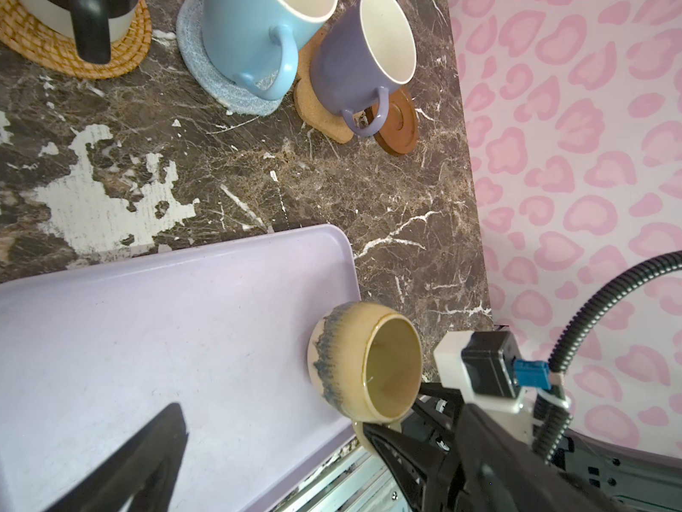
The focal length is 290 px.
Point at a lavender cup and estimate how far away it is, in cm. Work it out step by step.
Position in the image: (365, 57)
Edge pixels: (325, 36), (404, 84)
Span in pixels = √((404 - 325)² + (84 - 36)²) = 92 px
Real span ≈ 9.3 cm
Distance from the camera = focal length × real span / span in pixels = 290 × 9.3 / 92 = 29.3 cm
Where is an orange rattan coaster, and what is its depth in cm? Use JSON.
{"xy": [55, 45], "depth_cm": 19.5}
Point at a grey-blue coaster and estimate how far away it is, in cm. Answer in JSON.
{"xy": [234, 97], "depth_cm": 27.1}
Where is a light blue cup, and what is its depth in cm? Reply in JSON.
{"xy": [254, 33], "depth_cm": 20.6}
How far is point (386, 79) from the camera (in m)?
0.278
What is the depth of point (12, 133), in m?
0.181
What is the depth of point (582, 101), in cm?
51.0
